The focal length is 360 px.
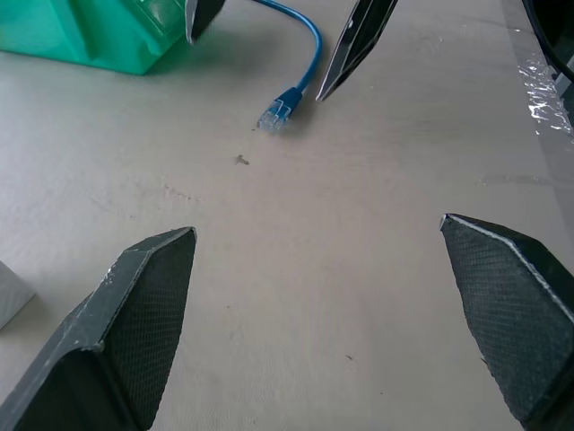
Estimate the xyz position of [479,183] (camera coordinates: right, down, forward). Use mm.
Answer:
(98, -17, 180)

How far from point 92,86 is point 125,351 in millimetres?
223

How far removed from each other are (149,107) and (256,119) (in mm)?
68

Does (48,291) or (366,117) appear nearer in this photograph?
(48,291)

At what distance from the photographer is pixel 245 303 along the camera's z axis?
13.7 cm

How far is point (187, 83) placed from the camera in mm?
235

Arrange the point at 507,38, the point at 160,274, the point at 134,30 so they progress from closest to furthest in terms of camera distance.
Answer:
the point at 160,274, the point at 134,30, the point at 507,38

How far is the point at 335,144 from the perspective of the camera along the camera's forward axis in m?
0.20

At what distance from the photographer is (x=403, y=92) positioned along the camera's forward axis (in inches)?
9.12

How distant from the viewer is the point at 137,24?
0.20 metres

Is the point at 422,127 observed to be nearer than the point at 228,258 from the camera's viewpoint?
No

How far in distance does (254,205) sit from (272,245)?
25 mm

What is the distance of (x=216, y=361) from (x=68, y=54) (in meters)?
0.23

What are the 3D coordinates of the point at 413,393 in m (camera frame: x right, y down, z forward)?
(0.041, 0.058, 0.115)

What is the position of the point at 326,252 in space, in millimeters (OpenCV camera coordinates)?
(17, 15, 153)

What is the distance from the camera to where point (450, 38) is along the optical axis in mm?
288

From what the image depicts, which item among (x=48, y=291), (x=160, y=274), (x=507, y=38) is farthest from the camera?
(x=507, y=38)

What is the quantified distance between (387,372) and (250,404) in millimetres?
47

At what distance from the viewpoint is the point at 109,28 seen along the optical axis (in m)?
0.21

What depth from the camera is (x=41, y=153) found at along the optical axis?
0.620ft

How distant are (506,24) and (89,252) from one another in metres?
0.37

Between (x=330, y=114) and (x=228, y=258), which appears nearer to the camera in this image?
(x=228, y=258)

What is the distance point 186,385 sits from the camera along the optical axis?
0.12 metres
